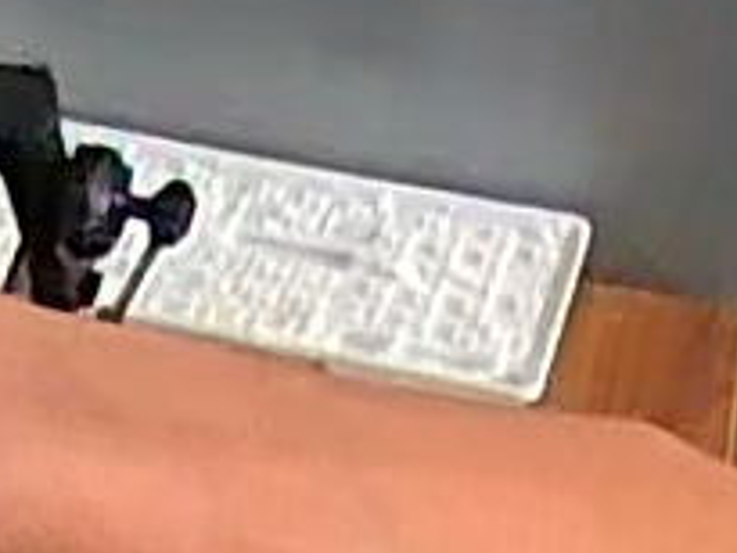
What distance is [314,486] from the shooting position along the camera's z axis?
28.5cm

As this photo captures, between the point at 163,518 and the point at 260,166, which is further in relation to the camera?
the point at 260,166

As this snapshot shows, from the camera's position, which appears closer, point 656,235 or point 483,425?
point 483,425

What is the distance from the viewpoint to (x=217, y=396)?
0.29m

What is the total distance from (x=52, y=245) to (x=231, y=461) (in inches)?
13.35

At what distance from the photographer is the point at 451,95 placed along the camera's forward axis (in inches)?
32.85

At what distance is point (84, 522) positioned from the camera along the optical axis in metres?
0.26

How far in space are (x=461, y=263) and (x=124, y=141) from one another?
6.70 inches

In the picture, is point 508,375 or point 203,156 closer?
point 508,375

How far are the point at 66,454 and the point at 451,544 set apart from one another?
0.215 feet

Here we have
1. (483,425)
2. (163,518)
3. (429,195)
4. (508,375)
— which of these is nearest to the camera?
(163,518)

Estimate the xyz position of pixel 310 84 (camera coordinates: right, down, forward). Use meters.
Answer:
(-0.024, -0.080, 0.848)

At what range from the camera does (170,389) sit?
287 mm

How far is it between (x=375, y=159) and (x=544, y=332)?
0.14 metres

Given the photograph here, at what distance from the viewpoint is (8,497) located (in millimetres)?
257

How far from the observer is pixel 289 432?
0.29 meters

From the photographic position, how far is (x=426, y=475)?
0.31 m

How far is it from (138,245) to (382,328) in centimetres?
17.7

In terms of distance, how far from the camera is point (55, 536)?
259mm

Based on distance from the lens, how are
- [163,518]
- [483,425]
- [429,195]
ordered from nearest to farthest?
[163,518], [483,425], [429,195]

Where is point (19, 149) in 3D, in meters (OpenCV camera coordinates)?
(-0.101, -0.037, 0.586)

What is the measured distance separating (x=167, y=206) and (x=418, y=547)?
0.33m

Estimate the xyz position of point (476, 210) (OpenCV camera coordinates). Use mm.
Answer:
(44, -27, 836)
